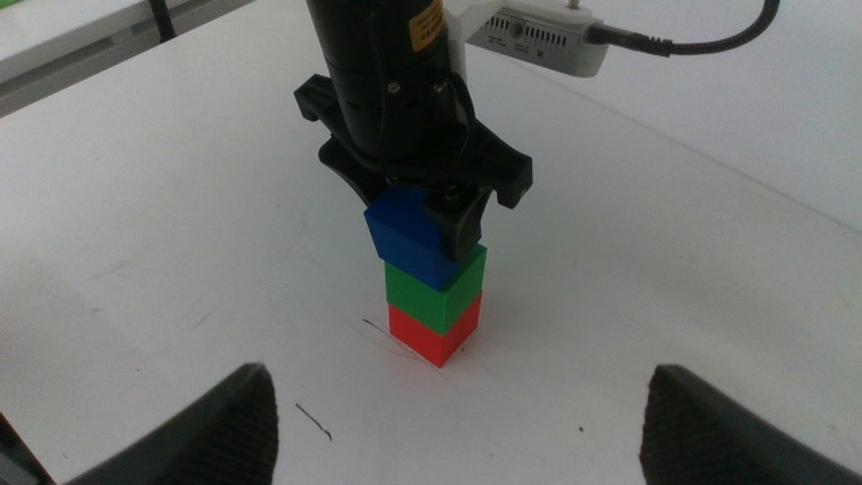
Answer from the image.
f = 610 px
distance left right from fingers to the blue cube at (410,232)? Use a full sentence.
Compared with the fingertips, the blue cube at (410,232) sits off to the side by 1.8 cm to the left.
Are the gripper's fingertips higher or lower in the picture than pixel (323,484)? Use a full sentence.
The gripper's fingertips are higher in the picture.
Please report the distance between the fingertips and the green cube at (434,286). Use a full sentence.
The green cube at (434,286) lies roughly 25.3 cm from the fingertips.
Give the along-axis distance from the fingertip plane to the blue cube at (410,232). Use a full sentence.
The gripper's remaining advance to be level with the blue cube at (410,232) is 22.0 cm.
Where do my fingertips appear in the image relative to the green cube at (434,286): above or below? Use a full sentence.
The fingertips appear below the green cube at (434,286) in the image.
